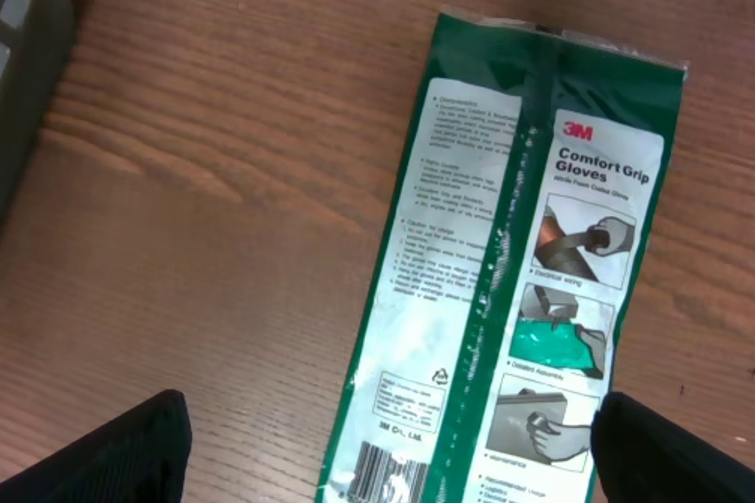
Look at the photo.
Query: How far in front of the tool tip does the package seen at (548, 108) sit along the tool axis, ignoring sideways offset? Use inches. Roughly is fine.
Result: 8
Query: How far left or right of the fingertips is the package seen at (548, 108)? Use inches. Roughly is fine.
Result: right 3
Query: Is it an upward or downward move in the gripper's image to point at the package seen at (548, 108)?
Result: up
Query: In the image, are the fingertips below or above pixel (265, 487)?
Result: above
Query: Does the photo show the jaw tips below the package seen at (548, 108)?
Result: yes
